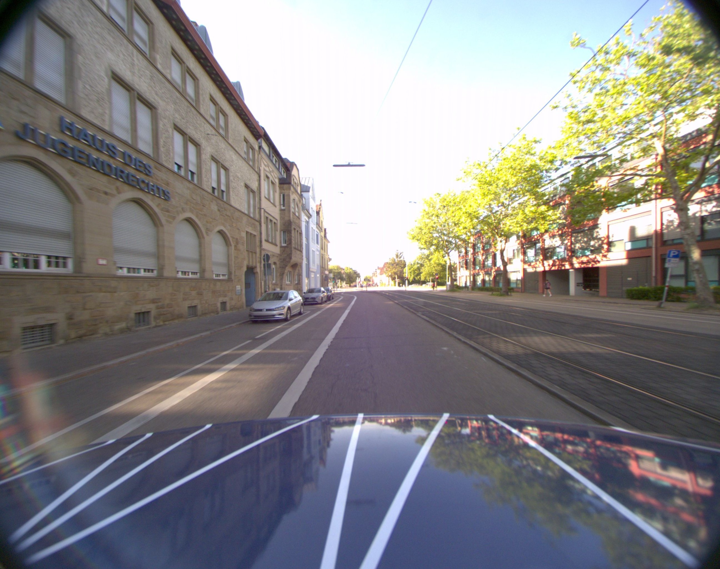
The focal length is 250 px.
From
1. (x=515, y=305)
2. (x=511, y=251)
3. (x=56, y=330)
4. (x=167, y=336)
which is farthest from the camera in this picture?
(x=511, y=251)

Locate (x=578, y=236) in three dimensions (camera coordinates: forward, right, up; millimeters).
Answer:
(24441, 20975, 4906)

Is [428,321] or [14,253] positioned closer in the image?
[14,253]

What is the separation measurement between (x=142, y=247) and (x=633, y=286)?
3084 centimetres

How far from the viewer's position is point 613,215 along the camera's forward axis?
68.0ft

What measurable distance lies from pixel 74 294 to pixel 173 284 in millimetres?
3714

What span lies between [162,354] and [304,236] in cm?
2835

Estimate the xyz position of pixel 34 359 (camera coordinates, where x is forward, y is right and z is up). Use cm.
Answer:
(609, -787, -173)

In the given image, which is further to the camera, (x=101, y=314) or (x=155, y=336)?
(x=155, y=336)

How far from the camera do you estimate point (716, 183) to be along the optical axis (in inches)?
579

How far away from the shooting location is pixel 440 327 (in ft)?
28.1

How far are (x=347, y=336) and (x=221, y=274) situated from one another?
1038cm

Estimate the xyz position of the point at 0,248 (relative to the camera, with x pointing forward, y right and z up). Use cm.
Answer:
(584, -834, 89)

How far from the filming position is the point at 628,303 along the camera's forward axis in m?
15.8

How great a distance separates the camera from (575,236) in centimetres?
2474

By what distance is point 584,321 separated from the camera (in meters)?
9.20

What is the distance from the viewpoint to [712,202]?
1491cm

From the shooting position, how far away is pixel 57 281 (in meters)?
6.65

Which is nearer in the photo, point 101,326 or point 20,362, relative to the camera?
point 20,362

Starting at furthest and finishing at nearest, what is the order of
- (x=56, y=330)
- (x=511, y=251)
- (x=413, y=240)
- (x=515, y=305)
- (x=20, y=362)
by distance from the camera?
(x=413, y=240), (x=511, y=251), (x=515, y=305), (x=56, y=330), (x=20, y=362)

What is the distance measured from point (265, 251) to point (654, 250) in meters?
28.6

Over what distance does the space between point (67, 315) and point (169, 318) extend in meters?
3.62

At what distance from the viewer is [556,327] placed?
7.95 metres
